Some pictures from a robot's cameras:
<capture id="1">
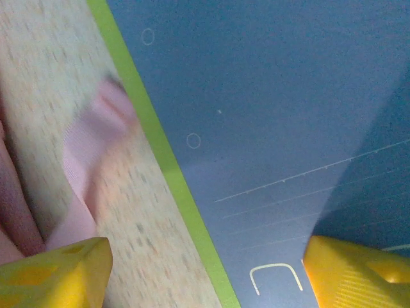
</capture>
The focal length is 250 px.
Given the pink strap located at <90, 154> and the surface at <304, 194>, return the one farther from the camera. The pink strap located at <90, 154>
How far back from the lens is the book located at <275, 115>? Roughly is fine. 9 cm
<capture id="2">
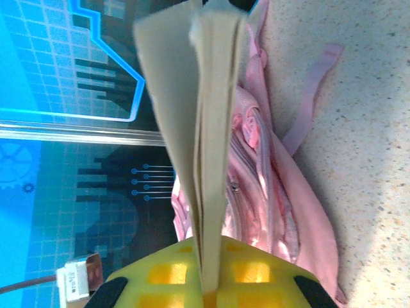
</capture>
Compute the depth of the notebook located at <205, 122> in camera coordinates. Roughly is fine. 6 cm
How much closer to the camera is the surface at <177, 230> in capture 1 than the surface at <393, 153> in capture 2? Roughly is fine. 9 cm
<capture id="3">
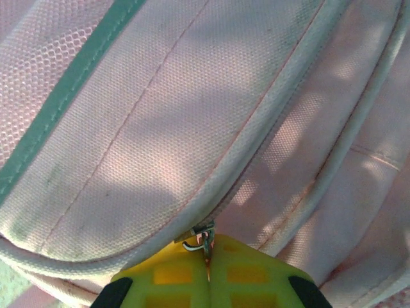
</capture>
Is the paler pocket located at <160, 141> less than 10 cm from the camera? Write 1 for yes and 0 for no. 1
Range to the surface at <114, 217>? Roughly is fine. 8 cm
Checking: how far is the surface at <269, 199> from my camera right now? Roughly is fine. 11 cm
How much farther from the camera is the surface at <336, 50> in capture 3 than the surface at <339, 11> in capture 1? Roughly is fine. 3 cm
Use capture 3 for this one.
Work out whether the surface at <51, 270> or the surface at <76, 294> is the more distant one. The surface at <76, 294>
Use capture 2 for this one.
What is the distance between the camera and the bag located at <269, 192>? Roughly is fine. 26 cm
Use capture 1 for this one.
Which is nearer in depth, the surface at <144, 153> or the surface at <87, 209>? The surface at <144, 153>
